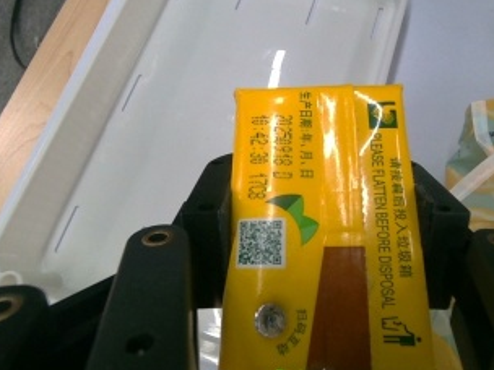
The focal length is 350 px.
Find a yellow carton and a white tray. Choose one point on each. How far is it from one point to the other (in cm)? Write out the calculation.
Yellow carton: pixel (327, 309), depth ≈ 8.1 cm
White tray: pixel (140, 125), depth ≈ 27.3 cm
Difference across the image ≈ 14.5 cm
Depth difference = 27.3 - 8.1 = 19.2 cm
Total distance = √(difference across the image² + depth difference²) = √(14.5² + 19.2²) = 24.1 cm
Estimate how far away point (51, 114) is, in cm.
29.0
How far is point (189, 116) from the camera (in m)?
0.274
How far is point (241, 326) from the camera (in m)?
0.080
